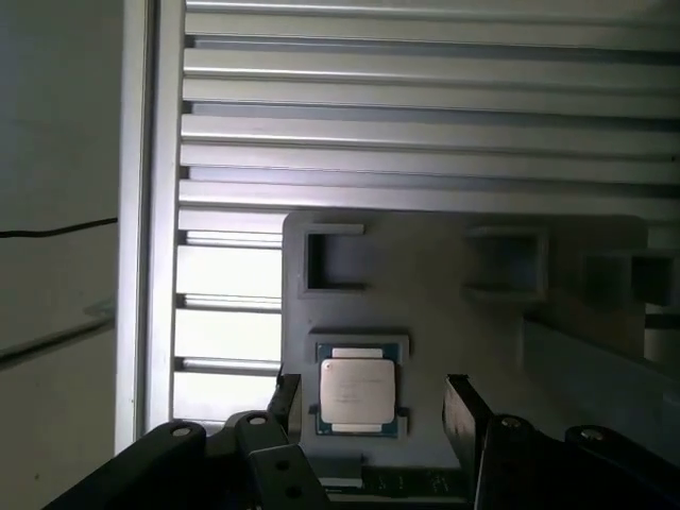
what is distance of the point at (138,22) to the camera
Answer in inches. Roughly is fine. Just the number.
10
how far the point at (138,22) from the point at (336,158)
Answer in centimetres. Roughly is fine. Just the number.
15
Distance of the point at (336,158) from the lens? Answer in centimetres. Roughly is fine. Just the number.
25
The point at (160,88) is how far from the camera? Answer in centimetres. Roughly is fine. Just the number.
26
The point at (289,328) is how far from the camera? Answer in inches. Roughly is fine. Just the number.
10
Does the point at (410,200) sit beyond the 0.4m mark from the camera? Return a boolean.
false
